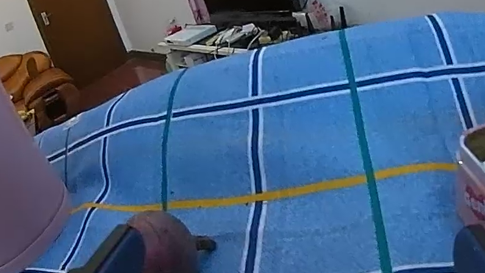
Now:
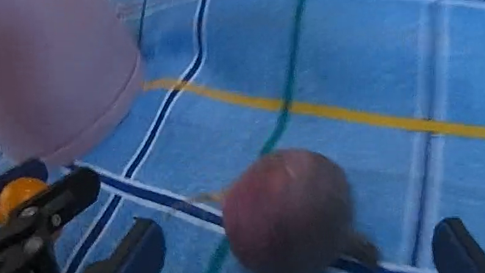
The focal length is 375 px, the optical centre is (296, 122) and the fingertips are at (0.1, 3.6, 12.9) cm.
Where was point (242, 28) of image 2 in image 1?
[131, 157]
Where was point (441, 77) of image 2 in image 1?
[263, 161]
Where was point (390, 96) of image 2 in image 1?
[230, 183]
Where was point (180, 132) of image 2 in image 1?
[96, 237]
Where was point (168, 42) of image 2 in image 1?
[84, 175]
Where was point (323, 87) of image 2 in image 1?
[186, 188]
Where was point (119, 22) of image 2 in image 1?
[49, 164]
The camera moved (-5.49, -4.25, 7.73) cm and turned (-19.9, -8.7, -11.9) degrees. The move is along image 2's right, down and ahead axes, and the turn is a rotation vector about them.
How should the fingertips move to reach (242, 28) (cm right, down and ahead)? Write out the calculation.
Match in image 1: (131, 157)
Lens distortion: too large to triangulate
Depth ≈ 23.5 cm
Right of the camera ≈ -3.5 cm
Down from the camera ≈ -6.1 cm
From the fingertips = (right, down, depth) − fingertips = (-3.5, -6.1, 23.5) − (0.1, 3.6, 12.9) = (-3.6, -9.7, 10.6) cm
Between the fingers? no
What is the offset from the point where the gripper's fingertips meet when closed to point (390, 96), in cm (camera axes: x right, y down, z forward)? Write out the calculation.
Match in image 1: (230, 183)
Lens distortion: small
Corrected for the turn = (230, 183) rotated by (19.9, 8.7, 11.9) degrees = (290, 43)
Parallax in x = 290 − 390 = -100 px
Pixels from centre = 290 − 296 = -6 px
Depth = (focal length × move right − pixels from centre × move ahead) ÷ parallax = (375 × (-5.49) − (-6) × 7.73) ÷ (-100) = (-2058.75 − (-46.38)) ÷ (-100) = -2012.37 ÷ (-100) = 20.1 cm
Right of the camera = (x − centre x) × depth ÷ focal length = (390 − 296) × 20.1 ÷ 375 = 5.0 cm
Down from the camera = (y − centre y) × depth ÷ focal length = (96 − 122) × 20.1 ÷ 375 = -1.4 cm
From the fingertips = (right, down, depth) − fingertips = (5.0, -1.4, 20.1) − (0.1, 3.6, 12.9) = (4.9, -5.0, 7.2) cm
Between the fingers? no
